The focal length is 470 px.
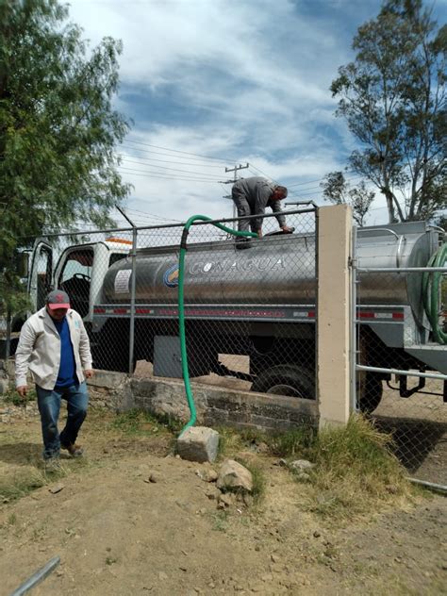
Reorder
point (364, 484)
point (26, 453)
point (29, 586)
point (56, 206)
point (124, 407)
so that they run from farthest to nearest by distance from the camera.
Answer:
1. point (56, 206)
2. point (124, 407)
3. point (26, 453)
4. point (364, 484)
5. point (29, 586)

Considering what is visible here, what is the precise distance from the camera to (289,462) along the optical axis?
14.9 feet

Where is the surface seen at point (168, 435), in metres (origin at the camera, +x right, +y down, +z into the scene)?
(-0.64, 1.58, 5.46)

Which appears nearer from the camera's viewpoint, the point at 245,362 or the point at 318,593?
the point at 318,593

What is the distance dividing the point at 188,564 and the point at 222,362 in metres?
4.13

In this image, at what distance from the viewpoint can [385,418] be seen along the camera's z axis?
22.4 ft

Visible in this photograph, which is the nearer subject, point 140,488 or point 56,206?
point 140,488

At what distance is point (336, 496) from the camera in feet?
12.8

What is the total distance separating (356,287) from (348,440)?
162cm

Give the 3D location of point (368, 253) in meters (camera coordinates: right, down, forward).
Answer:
(1.67, -0.52, 5.46)

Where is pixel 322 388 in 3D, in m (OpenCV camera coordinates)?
(0.98, 0.90, 4.72)

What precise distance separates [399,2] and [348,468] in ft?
81.1

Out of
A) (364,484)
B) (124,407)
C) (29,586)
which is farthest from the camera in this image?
(124,407)

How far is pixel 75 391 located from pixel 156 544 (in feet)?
6.58

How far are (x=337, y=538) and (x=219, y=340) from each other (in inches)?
127

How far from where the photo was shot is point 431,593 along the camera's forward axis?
2828mm

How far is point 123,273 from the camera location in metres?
7.00

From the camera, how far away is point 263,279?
218 inches

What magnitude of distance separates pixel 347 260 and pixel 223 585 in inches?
119

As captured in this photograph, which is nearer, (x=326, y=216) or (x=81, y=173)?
(x=326, y=216)

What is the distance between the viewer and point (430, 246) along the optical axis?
5844 mm

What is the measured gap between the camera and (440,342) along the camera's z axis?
5.43 meters

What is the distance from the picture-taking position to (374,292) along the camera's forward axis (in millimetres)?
5117
